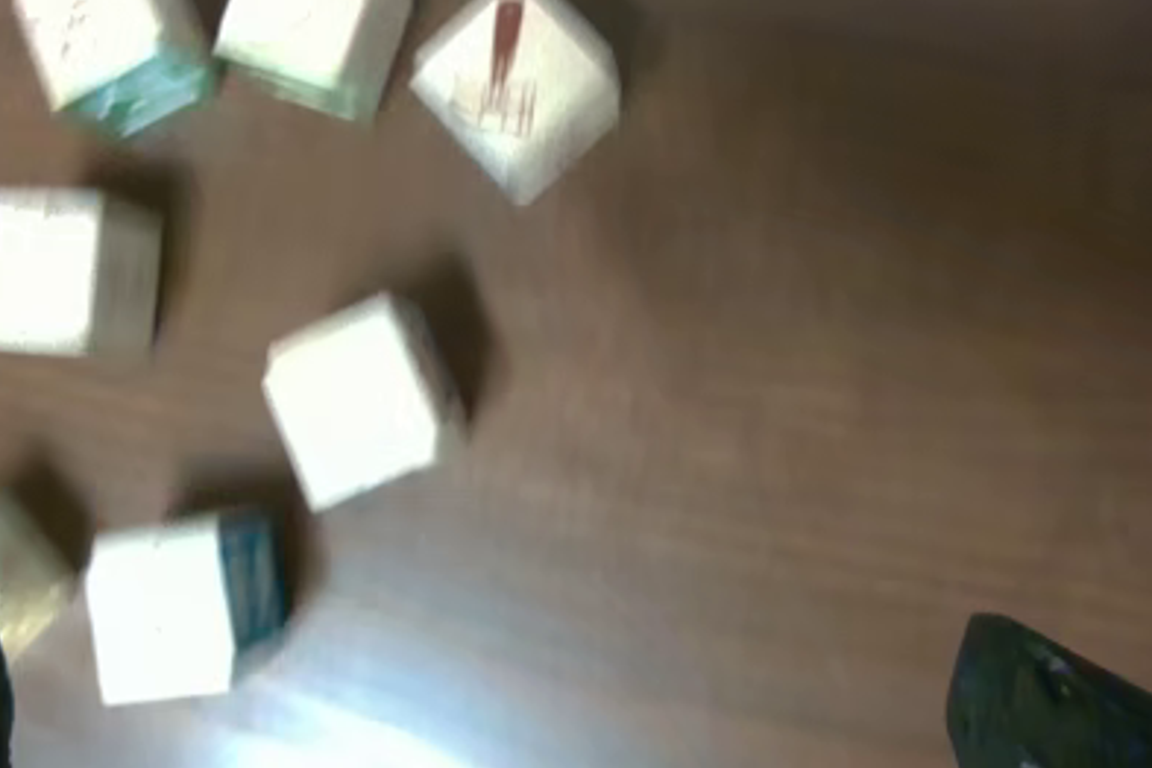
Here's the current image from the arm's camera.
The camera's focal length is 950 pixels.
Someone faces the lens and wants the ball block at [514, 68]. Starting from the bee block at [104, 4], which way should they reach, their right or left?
Left
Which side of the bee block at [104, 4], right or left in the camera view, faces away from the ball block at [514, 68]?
Left
